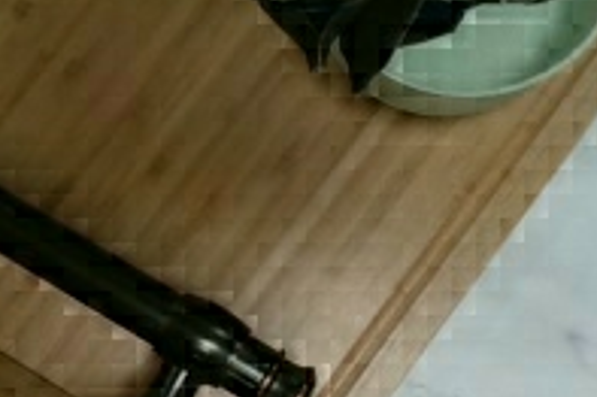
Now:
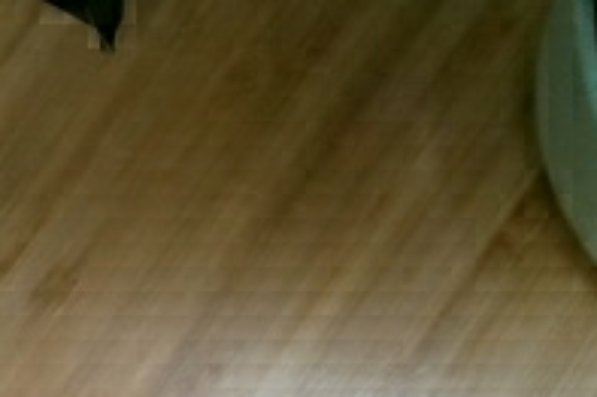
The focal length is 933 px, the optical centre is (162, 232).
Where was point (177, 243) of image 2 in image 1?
[135, 48]
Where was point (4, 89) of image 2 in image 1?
out of view
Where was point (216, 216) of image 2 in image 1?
[154, 35]
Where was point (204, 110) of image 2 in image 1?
out of view
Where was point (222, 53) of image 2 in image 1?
out of view
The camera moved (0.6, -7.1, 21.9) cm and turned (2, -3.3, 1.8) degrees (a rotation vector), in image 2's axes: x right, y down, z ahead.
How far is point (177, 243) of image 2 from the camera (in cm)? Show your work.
Same point in image 1: (135, 48)
Lens distortion: small
Corrected for the turn = (135, 48) rotated by (-2, 3.3, -1.8) degrees = (184, 82)
Parallax in y = 82 − 243 = -161 px
Pixels from centre = 82 − 232 = -150 px
Depth = (focal length × move down − pixels from centre × move ahead) / parallax = (933 × (-7.1) − (-150) × 21.9) / (-161) = (-6624.3 − (-3285)) / (-161) = -3339.3 / (-161) = 20.7 cm
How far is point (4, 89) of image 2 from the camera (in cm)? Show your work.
Same point in image 1: out of view, so can't triangulate
Depth by eye ≈ 21.5 cm
